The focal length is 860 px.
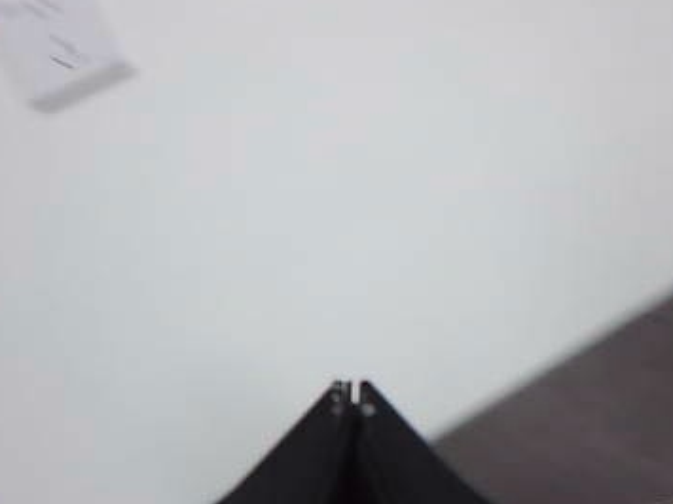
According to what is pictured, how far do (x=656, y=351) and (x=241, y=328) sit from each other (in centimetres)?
43.9

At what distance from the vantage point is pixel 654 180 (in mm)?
906

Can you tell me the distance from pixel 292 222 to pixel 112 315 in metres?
0.19

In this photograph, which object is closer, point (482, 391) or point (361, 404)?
point (361, 404)

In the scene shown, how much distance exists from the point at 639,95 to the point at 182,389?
54.9cm

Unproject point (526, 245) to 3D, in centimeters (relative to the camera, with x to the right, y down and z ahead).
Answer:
(19.6, -0.7, 88.7)

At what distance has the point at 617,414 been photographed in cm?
87.1

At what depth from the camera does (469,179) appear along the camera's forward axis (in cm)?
86.0

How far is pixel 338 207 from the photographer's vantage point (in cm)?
83.2

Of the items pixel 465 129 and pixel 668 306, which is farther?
pixel 668 306

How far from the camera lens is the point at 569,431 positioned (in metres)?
0.88

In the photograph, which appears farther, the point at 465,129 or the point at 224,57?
the point at 465,129

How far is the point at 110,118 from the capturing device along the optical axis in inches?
29.85

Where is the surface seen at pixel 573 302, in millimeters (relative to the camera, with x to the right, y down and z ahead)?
(251, 53, 909)

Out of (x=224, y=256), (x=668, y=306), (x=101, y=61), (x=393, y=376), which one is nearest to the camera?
(x=101, y=61)

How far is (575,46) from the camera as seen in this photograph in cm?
85.9

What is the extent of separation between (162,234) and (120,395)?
0.16m

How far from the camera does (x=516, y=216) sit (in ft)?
2.88

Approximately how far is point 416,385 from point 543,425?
14.0 cm

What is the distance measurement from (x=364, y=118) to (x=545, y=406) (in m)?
0.36

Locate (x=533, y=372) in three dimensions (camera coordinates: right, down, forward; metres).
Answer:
(0.211, 0.129, 0.921)

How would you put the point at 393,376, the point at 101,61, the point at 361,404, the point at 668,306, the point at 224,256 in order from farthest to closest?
the point at 668,306, the point at 393,376, the point at 224,256, the point at 101,61, the point at 361,404

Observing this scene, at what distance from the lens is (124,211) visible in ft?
2.55
